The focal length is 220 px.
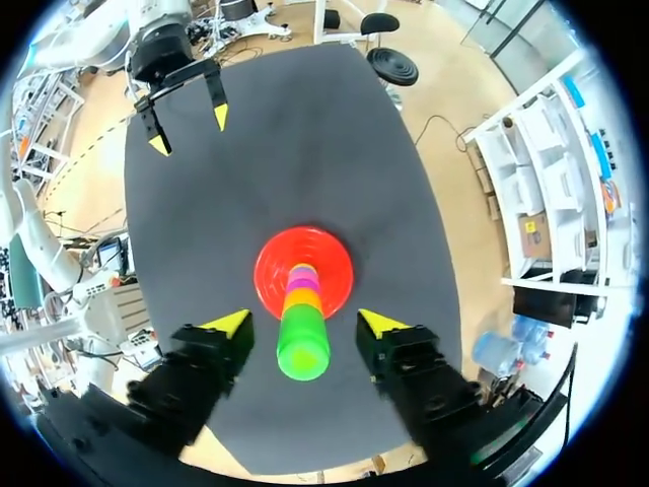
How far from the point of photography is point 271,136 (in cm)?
38.8

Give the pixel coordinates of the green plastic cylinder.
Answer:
(302, 345)

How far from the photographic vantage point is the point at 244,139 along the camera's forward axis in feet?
1.27

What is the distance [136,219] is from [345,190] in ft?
1.55

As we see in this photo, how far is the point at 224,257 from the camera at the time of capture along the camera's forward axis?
0.38m

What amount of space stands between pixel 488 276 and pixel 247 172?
1.59m

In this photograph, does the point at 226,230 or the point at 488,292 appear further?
the point at 488,292

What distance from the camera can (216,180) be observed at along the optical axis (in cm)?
38.2

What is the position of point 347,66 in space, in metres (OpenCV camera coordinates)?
(0.085, -0.417, 0.397)

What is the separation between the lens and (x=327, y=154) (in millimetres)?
388

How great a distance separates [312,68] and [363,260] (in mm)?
454

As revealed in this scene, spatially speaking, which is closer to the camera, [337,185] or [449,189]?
[337,185]

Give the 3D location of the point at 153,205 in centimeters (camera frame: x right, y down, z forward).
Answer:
(-35.2, -7.0, 37.7)

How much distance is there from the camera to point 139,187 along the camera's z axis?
14.90 inches

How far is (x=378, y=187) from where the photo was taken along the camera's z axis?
38.6cm

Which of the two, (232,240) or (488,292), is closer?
(232,240)

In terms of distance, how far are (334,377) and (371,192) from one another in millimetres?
372

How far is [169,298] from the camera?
367 millimetres
